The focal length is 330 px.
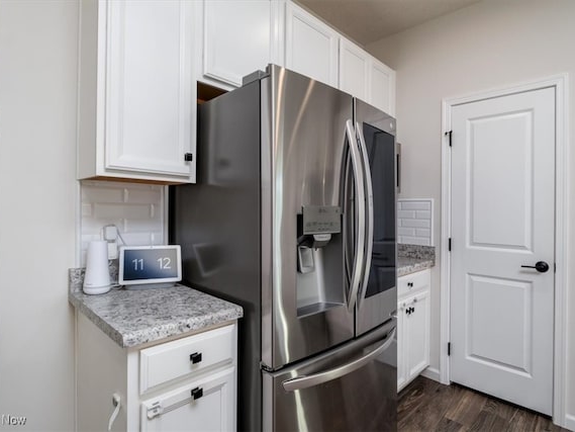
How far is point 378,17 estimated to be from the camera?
251 centimetres

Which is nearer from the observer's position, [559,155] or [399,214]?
[559,155]

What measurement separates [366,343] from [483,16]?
2388mm

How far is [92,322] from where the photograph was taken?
4.06ft

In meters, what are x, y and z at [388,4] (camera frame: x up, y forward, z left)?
(1.52, 2.34, -0.73)

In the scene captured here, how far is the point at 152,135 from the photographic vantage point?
1326 millimetres

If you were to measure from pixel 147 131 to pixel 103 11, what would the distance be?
440 millimetres

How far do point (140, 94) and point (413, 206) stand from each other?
214 centimetres

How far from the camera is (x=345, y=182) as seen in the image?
132cm

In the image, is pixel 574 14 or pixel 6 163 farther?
pixel 574 14

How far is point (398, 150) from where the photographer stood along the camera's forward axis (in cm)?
262

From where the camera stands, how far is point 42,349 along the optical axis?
142 cm

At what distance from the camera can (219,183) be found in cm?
135

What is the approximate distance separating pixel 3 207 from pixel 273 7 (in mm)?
1571

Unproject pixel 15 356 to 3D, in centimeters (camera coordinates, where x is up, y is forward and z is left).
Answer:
(-58, 137, 112)

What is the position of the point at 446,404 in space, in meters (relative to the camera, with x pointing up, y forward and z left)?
(-1.27, 2.18, -1.07)

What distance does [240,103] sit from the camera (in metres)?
1.24

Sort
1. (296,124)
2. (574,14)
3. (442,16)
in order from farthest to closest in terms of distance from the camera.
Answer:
(442,16)
(574,14)
(296,124)

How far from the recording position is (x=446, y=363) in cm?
242

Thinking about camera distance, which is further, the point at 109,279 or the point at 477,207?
the point at 477,207

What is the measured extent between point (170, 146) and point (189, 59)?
0.40 m

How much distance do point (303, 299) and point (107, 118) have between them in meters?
1.00

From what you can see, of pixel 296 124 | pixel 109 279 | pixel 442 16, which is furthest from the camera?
pixel 442 16
